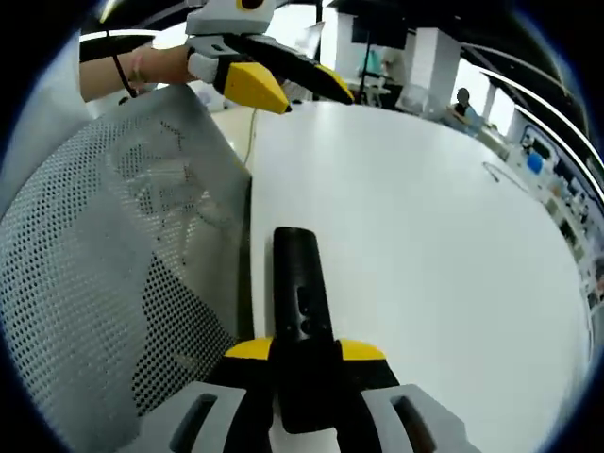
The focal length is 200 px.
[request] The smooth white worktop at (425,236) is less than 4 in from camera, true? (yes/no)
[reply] no
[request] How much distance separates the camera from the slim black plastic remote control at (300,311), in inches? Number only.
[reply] 4.5
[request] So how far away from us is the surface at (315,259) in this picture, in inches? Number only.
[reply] 5.6
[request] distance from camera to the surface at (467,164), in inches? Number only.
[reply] 14.1
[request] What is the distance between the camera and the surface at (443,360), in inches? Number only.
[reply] 4.3
